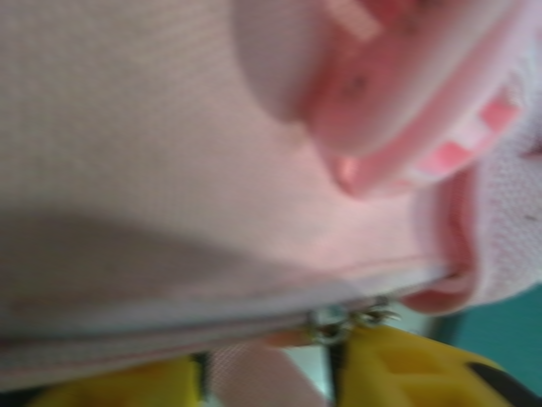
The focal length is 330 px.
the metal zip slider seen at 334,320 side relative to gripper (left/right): Right
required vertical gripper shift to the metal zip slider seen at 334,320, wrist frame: Up 1.6 cm
